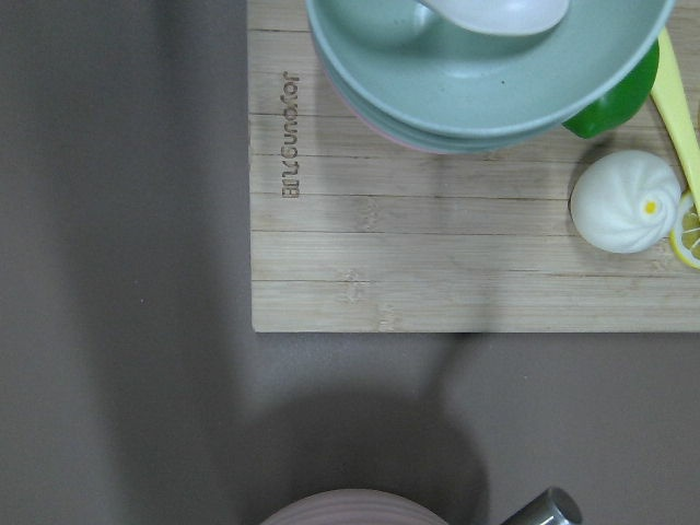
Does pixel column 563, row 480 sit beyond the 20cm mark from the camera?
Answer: yes
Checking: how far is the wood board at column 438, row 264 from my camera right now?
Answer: 31.3cm
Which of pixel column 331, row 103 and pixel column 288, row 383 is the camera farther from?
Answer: pixel column 288, row 383
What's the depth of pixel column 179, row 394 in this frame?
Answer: 33.4cm
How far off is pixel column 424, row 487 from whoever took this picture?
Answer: 35.8cm
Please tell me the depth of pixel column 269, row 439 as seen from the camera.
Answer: 34.4cm
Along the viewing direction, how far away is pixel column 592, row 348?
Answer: 34.7cm
